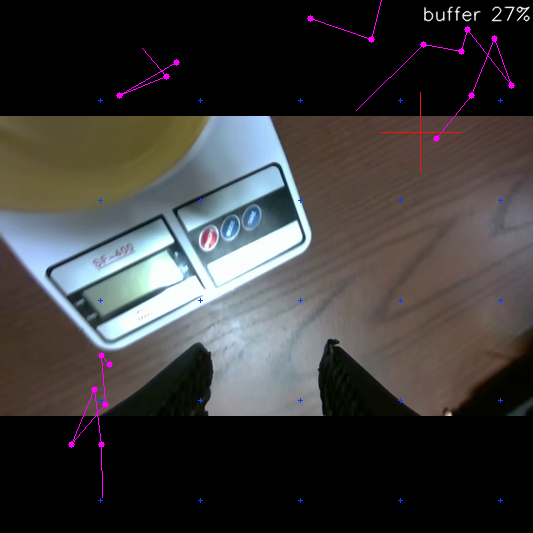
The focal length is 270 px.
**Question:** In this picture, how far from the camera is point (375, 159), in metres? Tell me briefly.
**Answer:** 0.20 meters from the camera.

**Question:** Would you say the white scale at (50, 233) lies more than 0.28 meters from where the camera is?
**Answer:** nope

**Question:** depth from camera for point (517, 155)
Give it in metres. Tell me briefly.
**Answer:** It's 0.24 meters away.

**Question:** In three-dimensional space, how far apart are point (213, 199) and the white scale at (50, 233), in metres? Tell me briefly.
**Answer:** Estimated: 0.08 meters.

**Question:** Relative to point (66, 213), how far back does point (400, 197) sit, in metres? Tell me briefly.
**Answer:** Point (400, 197) is 0.08 meters farther back.

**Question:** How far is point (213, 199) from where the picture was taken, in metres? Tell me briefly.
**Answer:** It's about 0.16 meters away.

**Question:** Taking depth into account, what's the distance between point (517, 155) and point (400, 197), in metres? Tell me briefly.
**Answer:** My estimate is 0.13 meters.

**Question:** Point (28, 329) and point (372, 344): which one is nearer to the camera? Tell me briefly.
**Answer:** Point (28, 329), it seems.

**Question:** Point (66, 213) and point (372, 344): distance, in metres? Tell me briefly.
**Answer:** They're about 0.24 meters apart.

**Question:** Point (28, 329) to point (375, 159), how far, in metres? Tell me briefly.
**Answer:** It's about 0.26 meters.

